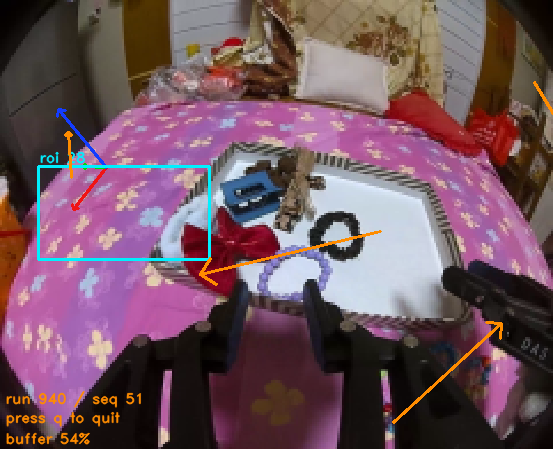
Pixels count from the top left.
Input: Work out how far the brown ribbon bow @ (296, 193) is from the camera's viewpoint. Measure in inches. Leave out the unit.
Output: 9.4
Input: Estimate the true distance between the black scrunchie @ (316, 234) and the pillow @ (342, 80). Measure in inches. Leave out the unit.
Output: 31.4
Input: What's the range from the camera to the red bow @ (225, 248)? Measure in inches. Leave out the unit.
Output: 7.0
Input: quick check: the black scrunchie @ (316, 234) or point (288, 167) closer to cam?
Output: black scrunchie @ (316, 234)
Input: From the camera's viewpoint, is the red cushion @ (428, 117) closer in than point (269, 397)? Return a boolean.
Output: false
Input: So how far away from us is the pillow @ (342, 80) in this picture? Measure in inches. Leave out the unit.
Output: 26.5
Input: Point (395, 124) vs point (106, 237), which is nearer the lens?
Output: point (106, 237)
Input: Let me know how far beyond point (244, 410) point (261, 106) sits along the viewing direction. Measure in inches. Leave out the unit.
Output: 16.7
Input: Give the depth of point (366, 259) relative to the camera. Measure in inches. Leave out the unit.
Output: 8.7
